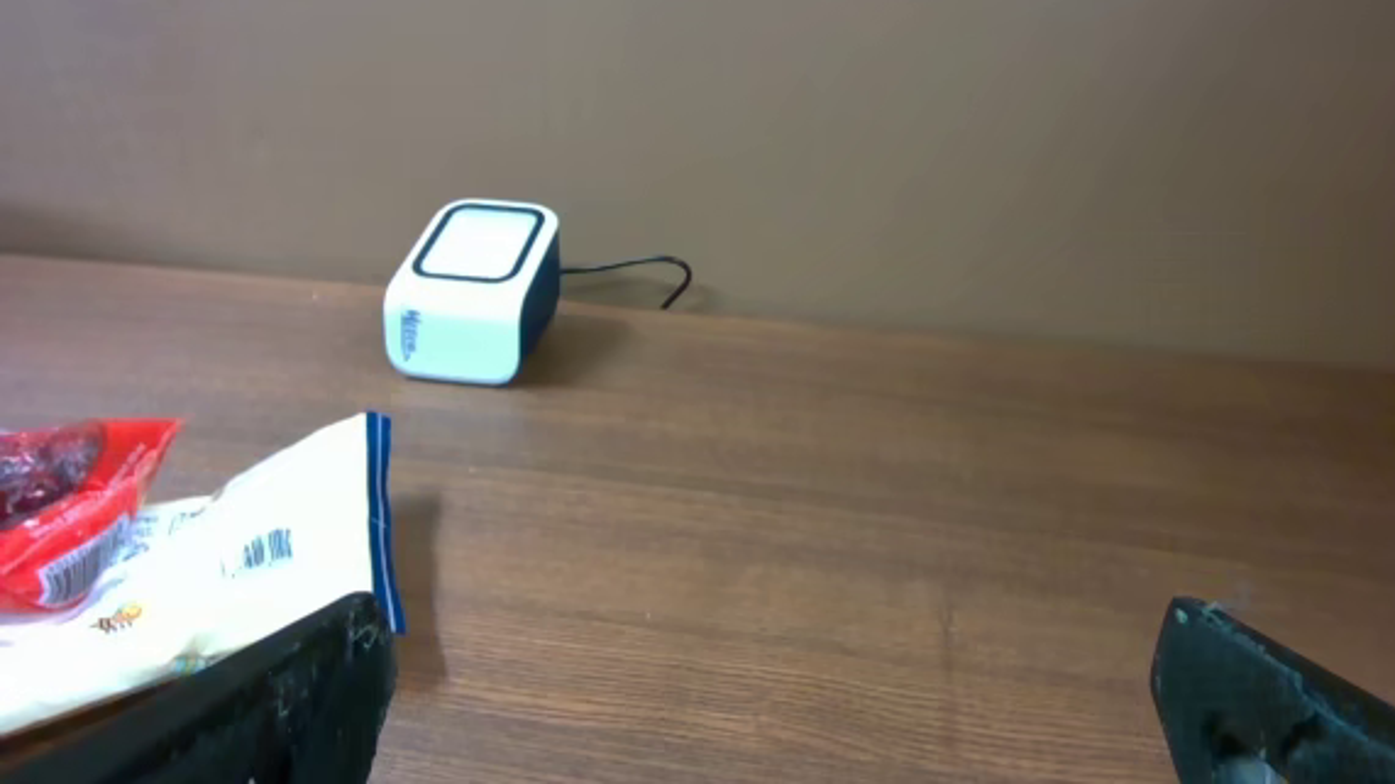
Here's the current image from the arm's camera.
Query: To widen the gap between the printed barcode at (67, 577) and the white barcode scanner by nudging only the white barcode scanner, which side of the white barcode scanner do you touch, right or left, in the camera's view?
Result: Left
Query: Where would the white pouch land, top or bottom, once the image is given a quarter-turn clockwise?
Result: Top
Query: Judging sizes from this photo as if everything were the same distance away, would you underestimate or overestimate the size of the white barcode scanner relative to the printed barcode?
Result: Underestimate
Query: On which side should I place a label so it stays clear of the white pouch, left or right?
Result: Right
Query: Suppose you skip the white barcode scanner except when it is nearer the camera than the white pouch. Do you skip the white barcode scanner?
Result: Yes
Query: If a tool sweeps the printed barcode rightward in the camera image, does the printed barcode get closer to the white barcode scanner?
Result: Yes
